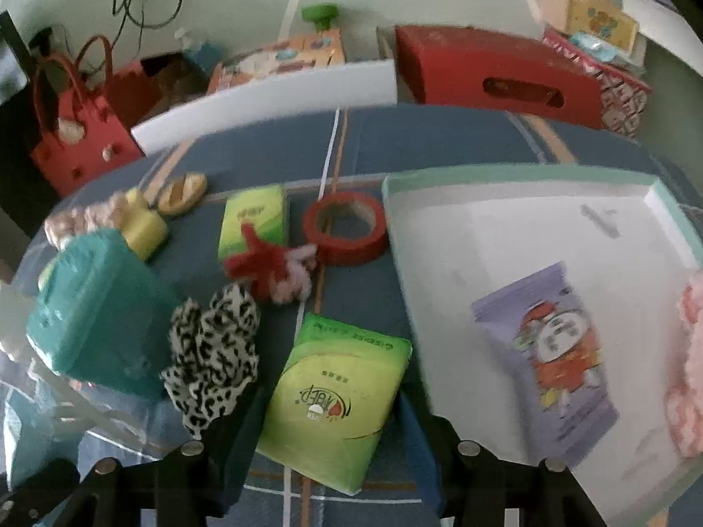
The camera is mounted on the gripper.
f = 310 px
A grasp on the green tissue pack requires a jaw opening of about 4.5cm.
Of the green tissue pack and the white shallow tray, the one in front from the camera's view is the green tissue pack.
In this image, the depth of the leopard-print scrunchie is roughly 14.5cm.
